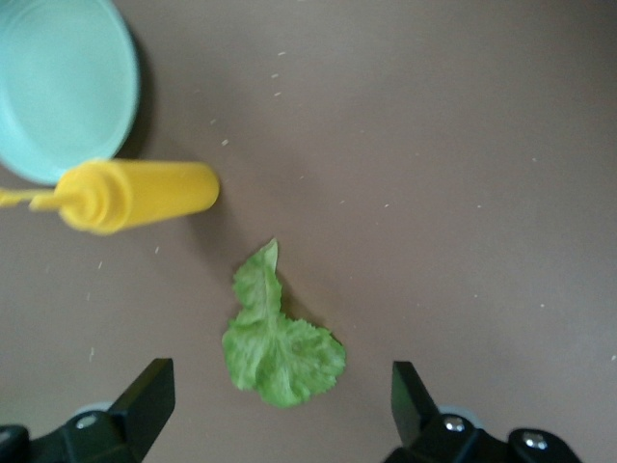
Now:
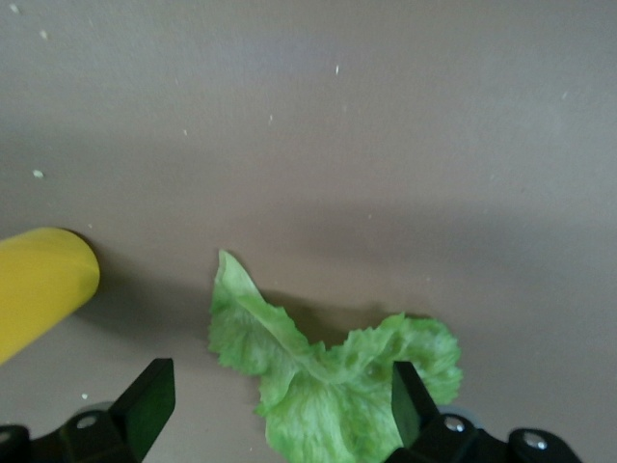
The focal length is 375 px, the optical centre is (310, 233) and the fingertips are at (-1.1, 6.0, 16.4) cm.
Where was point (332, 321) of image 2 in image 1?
[296, 308]
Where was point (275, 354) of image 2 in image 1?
[259, 302]
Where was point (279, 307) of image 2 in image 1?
[280, 283]
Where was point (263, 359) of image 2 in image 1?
[252, 299]
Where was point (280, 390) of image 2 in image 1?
[248, 320]
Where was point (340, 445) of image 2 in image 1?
[254, 368]
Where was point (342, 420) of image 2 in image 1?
[263, 358]
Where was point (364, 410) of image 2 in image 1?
[277, 362]
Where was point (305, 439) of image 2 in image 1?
[241, 351]
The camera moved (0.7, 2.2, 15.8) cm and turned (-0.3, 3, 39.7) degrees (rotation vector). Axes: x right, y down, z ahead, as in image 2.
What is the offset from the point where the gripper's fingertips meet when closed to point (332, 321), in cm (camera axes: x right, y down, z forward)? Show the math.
Same point in image 1: (296, 308)
Lens distortion: small, but the point shifts too little to triangulate reliably
Depth by eye ~ 21.5 cm
Right of the camera = (x - centre x) * depth / focal length = (332 - 310) * 21.5 / 375 = 1.3 cm
Down from the camera = (y - centre y) * depth / focal length = (321 - 233) * 21.5 / 375 = 5.0 cm
From the fingertips = (right, down, depth) - fingertips = (1.3, 5.0, 21.5) - (-1.1, 6.0, 16.4) = (2.4, -1.0, 5.1) cm
Between the fingers? no
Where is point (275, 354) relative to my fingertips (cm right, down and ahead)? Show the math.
Same point in image 1: (259, 302)
Lens distortion: small
With the camera's turn undone = (259, 302) rotated by (0.3, -3, -39.7) degrees = (296, 324)
Parallax in y = 324 - 354 = -30 px
Pixels from centre = 324 - 233 = 91 px
Depth = (focal length * move down - pixels from centre * move ahead) / parallax = (375 * 2.2 - 91 * 15.8) / (-30) = (825 - 1437.8) / (-30) = -612.8 / (-30) = 20.4 cm
Right of the camera = (x - centre x) * depth / focal length = (275 - 310) * 20.4 / 375 = -1.9 cm
Down from the camera = (y - centre y) * depth / focal length = (354 - 233) * 20.4 / 375 = 6.6 cm
From the fingertips = (right, down, depth) - fingertips = (-1.9, 6.6, 20.4) - (-1.1, 6.0, 16.4) = (-0.8, 0.6, 4.0) cm
Between the fingers? no
